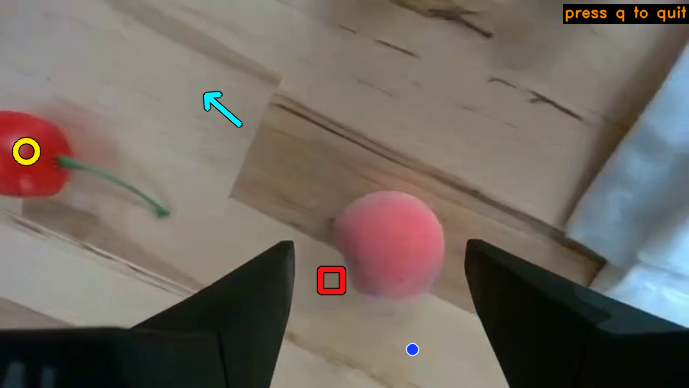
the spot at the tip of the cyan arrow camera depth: 10.4 centimeters
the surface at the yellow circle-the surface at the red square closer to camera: the surface at the yellow circle
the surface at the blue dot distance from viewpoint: 14.3 centimeters
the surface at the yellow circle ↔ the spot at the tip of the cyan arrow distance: 5.0 centimeters
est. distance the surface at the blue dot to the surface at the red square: 4.7 centimeters
